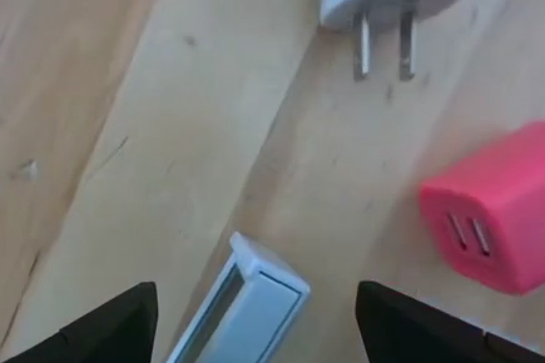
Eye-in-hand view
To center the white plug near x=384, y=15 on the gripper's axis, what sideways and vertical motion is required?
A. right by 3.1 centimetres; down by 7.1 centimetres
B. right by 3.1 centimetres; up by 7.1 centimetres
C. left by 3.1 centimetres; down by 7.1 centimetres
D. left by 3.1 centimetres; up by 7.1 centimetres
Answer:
B. right by 3.1 centimetres; up by 7.1 centimetres
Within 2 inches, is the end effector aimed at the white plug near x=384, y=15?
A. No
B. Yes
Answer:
A. No
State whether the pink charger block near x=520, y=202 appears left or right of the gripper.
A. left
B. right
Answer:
B. right
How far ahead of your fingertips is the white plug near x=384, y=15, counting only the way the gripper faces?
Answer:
2.0 centimetres
